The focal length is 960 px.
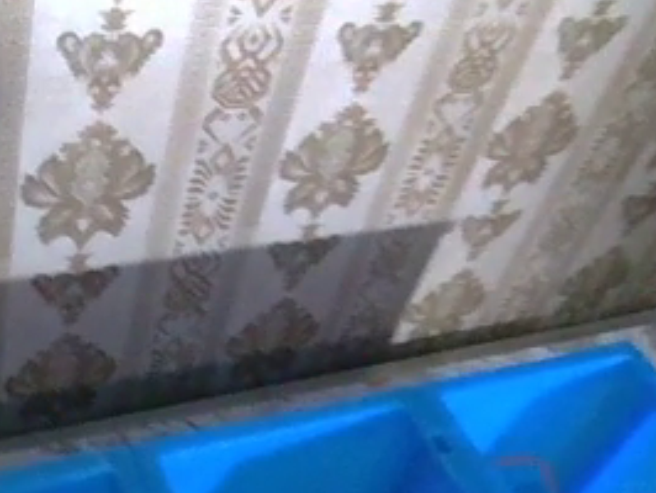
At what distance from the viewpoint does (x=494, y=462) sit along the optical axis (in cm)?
56.6

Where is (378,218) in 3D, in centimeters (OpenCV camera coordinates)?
(2.8, -1.6, 59.0)

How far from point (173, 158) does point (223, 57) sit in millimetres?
57

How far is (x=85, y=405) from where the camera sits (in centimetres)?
56.5

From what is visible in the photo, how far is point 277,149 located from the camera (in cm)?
51.0

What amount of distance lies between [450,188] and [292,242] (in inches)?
4.19

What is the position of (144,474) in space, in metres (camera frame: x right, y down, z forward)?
(-0.077, 0.097, 0.395)

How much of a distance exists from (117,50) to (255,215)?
0.142m

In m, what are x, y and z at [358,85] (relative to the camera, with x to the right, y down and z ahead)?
(0.013, -0.081, 0.511)

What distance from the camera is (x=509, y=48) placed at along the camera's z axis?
55.1cm

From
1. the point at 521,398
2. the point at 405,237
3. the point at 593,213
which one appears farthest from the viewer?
the point at 593,213

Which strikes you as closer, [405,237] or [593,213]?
[405,237]

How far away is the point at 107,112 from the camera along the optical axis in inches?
17.26

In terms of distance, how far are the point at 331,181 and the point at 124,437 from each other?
191mm

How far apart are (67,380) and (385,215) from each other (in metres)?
0.212

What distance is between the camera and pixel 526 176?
0.635 metres

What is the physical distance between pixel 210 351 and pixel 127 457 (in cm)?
19.7

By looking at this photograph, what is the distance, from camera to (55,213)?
46.1 cm

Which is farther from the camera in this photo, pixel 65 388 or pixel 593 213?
pixel 593 213

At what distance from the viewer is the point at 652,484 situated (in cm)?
55.0

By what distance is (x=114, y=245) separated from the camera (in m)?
0.495

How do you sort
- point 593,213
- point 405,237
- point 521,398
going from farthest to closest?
point 593,213, point 405,237, point 521,398
